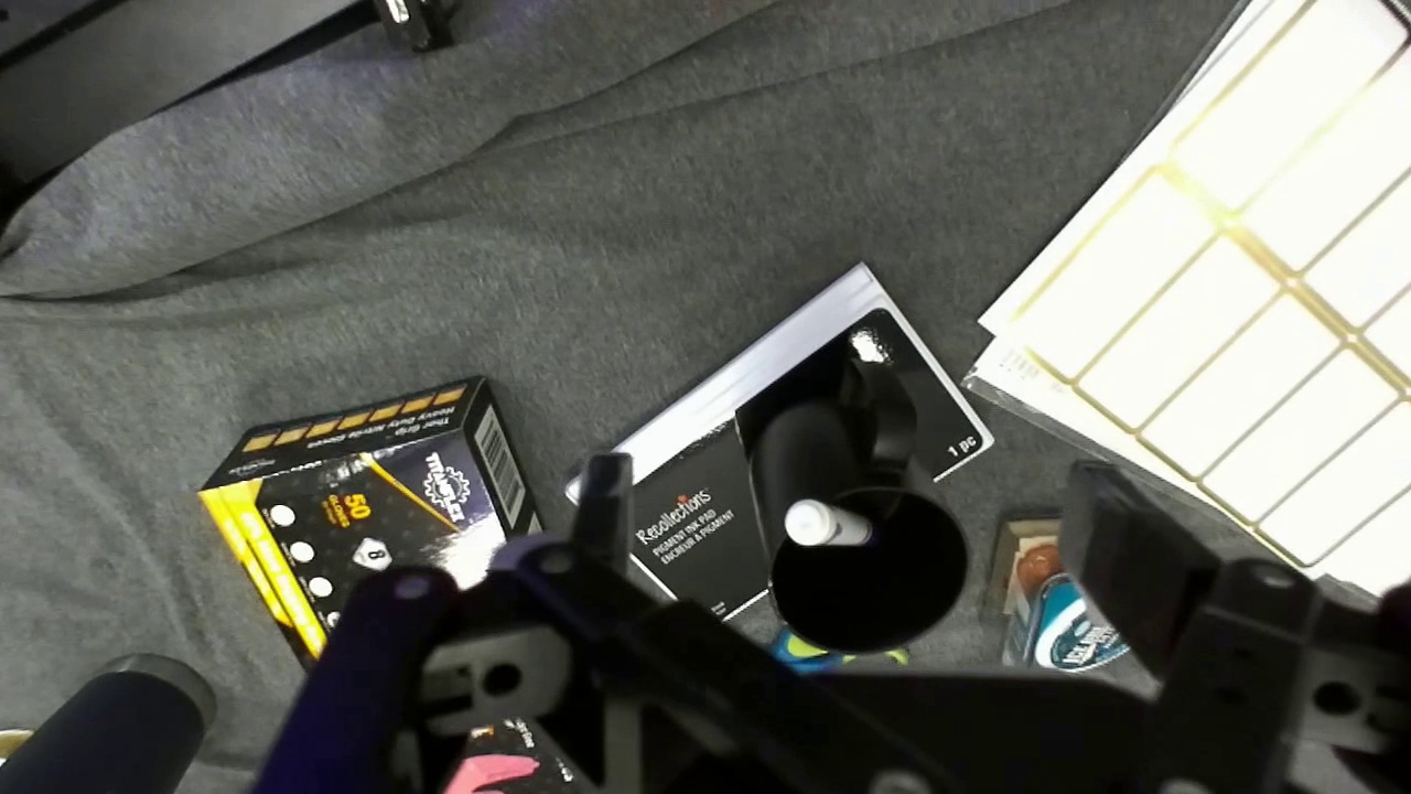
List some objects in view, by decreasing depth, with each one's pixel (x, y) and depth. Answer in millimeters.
- black cylinder: [138, 726], 468 mm
- black mug: [882, 593], 370 mm
- white marker: [810, 523], 290 mm

